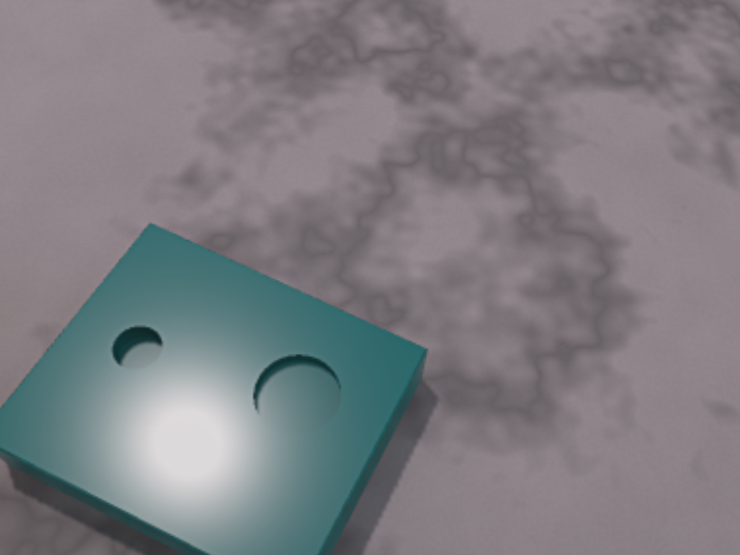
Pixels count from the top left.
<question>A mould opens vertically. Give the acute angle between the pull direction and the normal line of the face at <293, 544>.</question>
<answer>0°</answer>
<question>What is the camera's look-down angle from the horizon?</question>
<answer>58°</answer>
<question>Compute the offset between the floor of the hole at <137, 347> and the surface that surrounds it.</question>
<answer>0.005 m</answer>
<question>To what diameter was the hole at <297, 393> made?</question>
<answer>0.019 m</answer>
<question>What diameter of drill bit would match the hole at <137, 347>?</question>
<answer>0.011 m</answer>
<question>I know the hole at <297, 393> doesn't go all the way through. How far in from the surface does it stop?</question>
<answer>0.003 m</answer>
